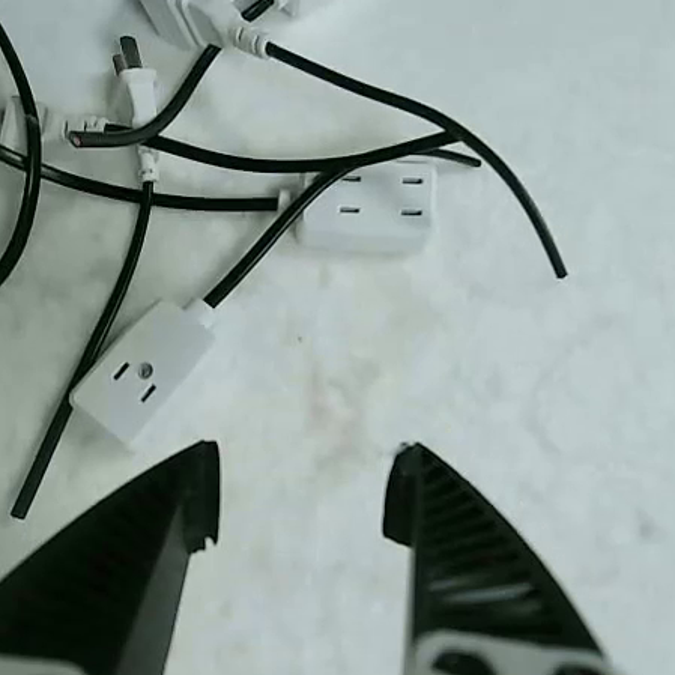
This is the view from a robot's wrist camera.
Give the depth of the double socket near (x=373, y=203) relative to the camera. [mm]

About 238 mm

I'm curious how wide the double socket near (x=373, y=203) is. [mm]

About 30 mm

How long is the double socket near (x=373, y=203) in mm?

About 44 mm

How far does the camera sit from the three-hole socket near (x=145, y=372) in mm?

About 228 mm

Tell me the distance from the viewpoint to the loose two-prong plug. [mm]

About 251 mm

